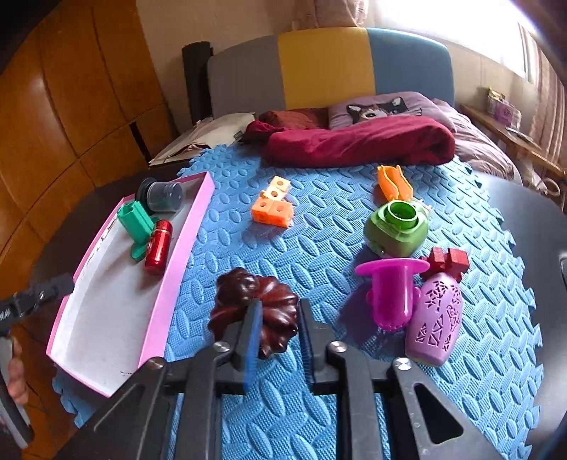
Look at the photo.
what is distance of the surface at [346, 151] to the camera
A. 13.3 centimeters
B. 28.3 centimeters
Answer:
B.
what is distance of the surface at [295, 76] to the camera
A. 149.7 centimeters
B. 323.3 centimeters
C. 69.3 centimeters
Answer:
C.
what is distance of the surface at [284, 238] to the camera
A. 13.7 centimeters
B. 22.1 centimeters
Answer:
B.
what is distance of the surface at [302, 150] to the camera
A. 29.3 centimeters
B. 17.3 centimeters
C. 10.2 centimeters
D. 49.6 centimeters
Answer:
A.
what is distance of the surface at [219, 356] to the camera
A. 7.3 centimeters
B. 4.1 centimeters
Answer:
A.
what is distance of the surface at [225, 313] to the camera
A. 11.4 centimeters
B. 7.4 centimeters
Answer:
A.
